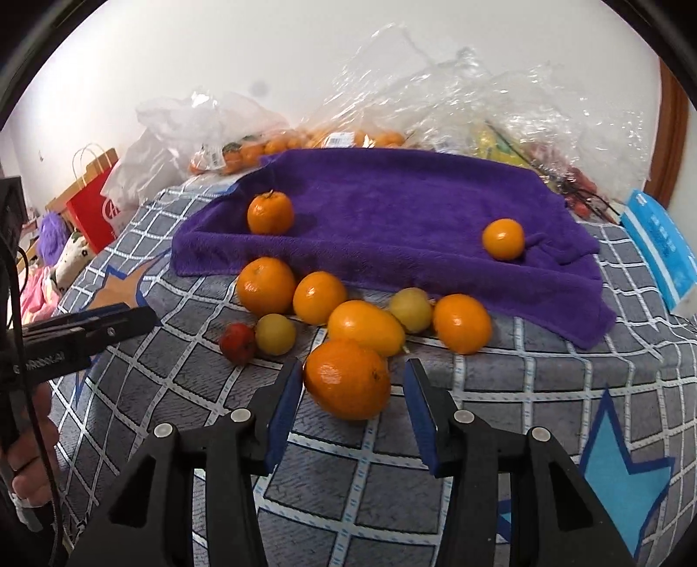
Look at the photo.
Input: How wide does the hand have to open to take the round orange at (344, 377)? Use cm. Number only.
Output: 3.6
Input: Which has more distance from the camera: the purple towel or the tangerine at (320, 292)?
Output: purple towel
